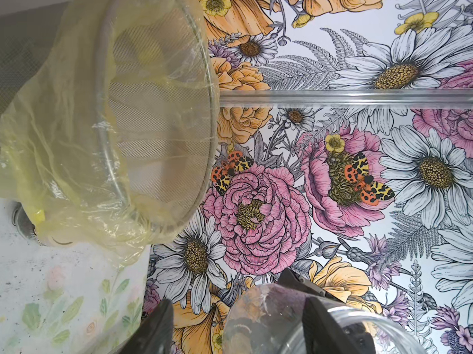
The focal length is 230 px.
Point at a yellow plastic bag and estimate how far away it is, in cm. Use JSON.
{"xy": [107, 129], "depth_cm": 16.6}
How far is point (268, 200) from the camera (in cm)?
76.8
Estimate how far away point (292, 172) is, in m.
0.767
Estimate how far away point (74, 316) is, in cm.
48.1
